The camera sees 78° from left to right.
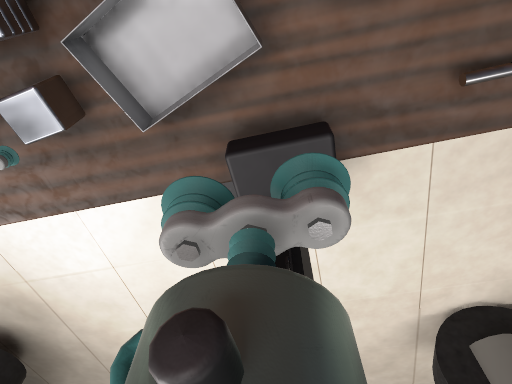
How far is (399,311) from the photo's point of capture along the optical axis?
2.092 meters

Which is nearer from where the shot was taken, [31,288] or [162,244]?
[162,244]

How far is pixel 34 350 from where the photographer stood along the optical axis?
2.403m

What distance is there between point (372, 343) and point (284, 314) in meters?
2.626

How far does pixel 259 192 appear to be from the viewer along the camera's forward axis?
0.490 m

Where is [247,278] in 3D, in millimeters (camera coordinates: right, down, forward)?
(-2, 18, 64)

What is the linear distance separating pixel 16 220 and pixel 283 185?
66.3cm

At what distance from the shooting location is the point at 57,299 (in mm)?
2066

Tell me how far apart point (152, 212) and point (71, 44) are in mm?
1340

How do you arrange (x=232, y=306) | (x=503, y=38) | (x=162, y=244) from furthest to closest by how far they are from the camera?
1. (x=503, y=38)
2. (x=162, y=244)
3. (x=232, y=306)

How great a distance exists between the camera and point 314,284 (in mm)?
69

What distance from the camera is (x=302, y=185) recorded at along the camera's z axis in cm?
11.3

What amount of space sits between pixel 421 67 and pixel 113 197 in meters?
0.533

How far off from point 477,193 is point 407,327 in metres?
1.117

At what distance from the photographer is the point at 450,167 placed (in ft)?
4.906

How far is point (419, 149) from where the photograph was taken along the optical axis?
1446 millimetres

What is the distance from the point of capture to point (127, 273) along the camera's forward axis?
6.307ft

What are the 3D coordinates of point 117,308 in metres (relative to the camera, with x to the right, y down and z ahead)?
(-0.925, 0.778, 2.110)

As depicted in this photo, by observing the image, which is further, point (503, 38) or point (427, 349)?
point (427, 349)

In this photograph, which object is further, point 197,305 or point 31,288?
point 31,288

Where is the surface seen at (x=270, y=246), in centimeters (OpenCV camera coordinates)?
(0.5, 1.8, 10.2)

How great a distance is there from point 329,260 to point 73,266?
1.525 metres

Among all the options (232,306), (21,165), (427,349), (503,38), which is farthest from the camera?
(427,349)
